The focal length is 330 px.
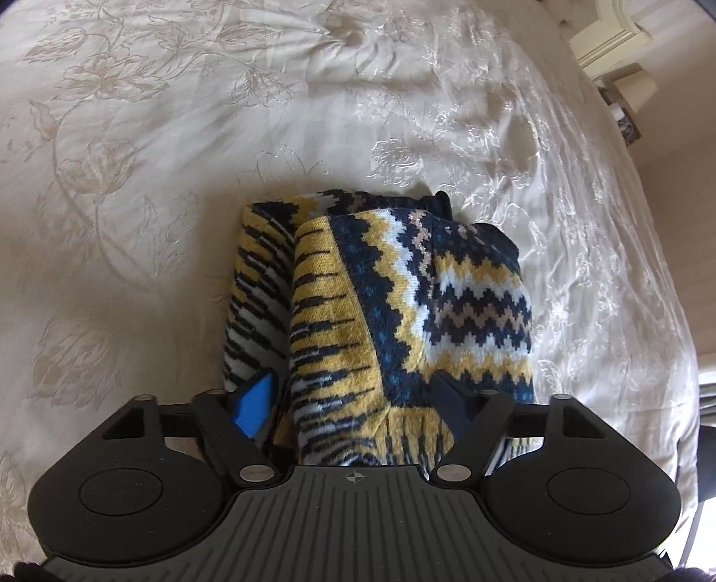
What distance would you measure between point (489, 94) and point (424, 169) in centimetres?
22.1

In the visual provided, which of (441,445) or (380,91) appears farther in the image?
(380,91)

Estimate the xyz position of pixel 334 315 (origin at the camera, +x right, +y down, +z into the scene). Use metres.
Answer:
(-0.009, 0.007, 0.160)

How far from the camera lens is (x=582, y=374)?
0.299 metres

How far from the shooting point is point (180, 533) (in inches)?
1.60

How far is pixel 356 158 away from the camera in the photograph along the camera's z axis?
0.226 m

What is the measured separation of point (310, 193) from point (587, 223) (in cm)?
42.1

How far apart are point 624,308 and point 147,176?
1.960 ft

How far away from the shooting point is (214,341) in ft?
0.527

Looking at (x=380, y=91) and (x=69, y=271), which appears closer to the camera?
(x=69, y=271)

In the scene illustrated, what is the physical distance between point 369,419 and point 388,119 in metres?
0.231

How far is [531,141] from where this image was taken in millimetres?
362

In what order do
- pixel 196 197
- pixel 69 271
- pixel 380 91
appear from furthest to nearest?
pixel 380 91
pixel 196 197
pixel 69 271

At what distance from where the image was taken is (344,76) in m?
0.239

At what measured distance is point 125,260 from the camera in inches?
5.62

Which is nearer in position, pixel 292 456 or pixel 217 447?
pixel 217 447

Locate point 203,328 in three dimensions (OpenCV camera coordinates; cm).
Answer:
(-7.7, 1.4, 15.9)

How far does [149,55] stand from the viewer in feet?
0.525

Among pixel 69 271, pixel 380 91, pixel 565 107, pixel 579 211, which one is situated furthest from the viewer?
pixel 565 107

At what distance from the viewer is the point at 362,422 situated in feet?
0.503

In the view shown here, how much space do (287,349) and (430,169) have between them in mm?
192

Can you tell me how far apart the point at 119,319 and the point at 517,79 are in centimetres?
64.9

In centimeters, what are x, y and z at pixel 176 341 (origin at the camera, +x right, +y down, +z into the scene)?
(-8.9, 2.1, 15.0)
